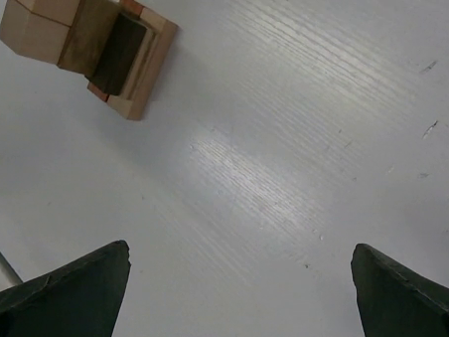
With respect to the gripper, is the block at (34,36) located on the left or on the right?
left
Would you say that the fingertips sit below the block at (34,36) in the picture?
yes
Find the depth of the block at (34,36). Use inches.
10.3
